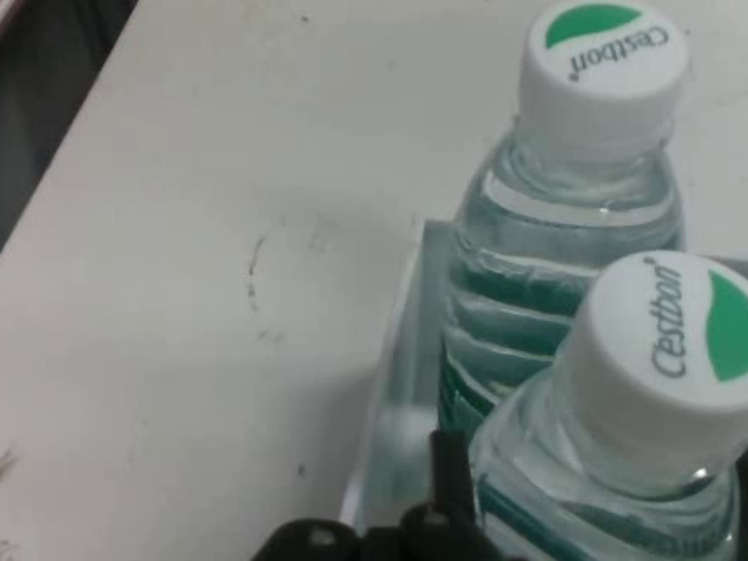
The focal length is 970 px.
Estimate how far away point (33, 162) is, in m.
0.82
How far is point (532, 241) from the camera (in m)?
0.22
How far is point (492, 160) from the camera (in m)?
0.22
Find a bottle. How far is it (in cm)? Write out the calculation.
Location: (576, 192)
Edges: (463, 203), (682, 237)
Size in pixels = sqrt((682 - 463)^2 + (237 - 203)^2) = 222 px
True size ≈ 5.3 cm
Depth = focal length * true size / size in pixels = 970 * 5.3 / 222 = 23.2 cm
